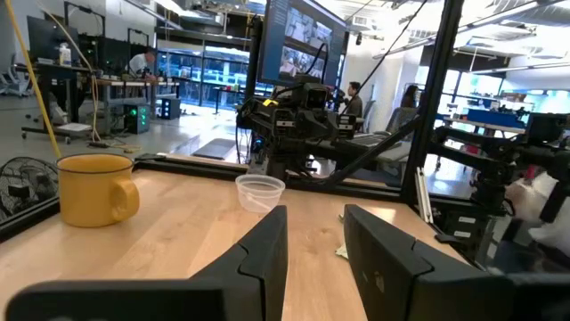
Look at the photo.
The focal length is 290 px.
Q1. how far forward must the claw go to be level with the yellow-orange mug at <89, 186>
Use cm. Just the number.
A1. 29.5

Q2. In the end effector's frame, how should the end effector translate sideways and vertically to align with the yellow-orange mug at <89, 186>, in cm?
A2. left 31.0, down 12.5

